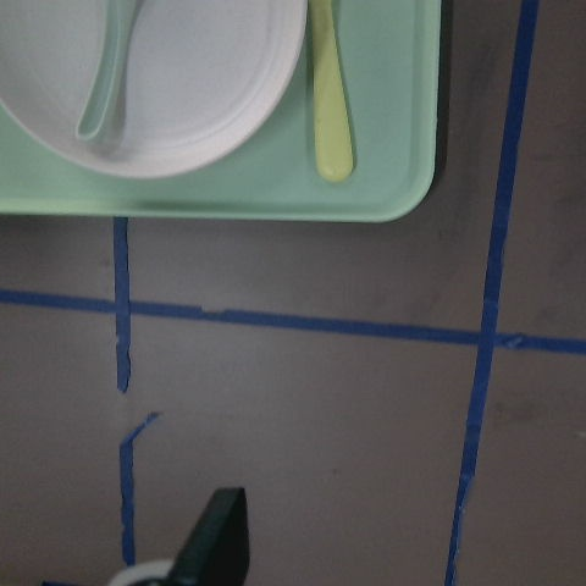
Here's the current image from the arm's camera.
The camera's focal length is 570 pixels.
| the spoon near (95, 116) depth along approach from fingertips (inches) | 8.0 |
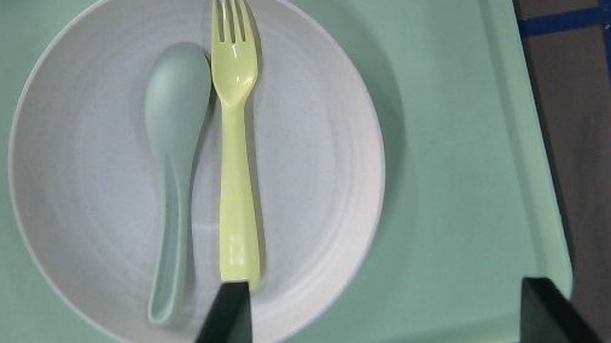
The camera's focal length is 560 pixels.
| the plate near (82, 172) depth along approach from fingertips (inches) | 6.0 |
